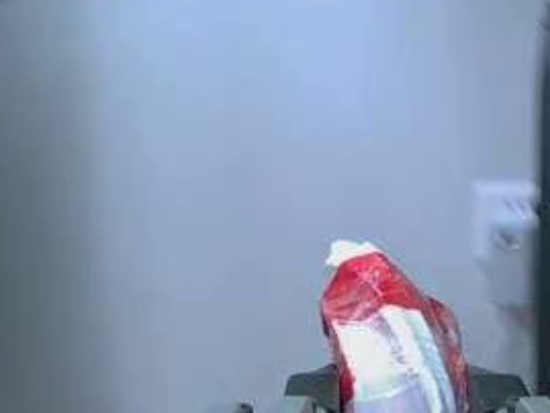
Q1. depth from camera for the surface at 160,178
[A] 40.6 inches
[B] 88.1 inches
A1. A

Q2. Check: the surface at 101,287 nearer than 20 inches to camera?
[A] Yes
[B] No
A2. B

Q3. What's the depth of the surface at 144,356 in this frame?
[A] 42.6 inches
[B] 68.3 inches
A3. A

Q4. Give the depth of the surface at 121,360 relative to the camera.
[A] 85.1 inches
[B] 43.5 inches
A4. B

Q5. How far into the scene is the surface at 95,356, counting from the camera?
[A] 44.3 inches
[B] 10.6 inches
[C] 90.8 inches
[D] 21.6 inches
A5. A

